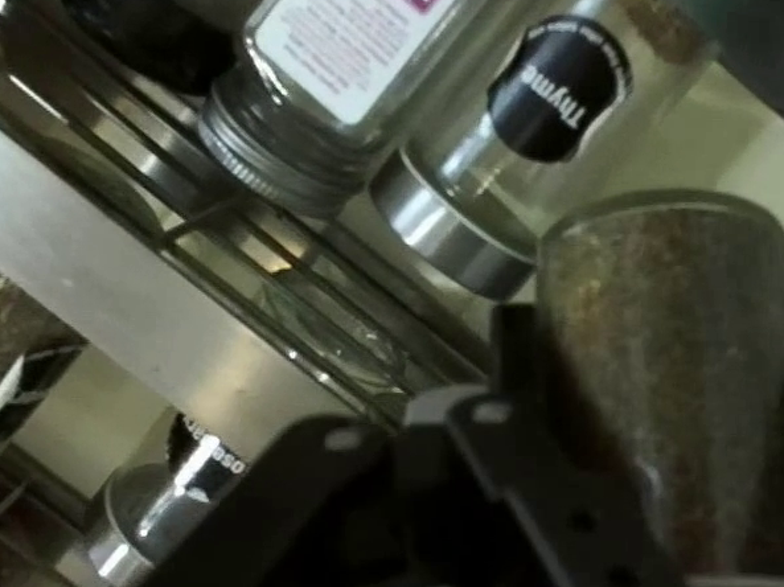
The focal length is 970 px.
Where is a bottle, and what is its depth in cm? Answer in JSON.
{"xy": [570, 74], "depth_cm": 20.3}
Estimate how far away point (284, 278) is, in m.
0.245
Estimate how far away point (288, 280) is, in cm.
24.5
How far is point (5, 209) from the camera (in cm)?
19.2
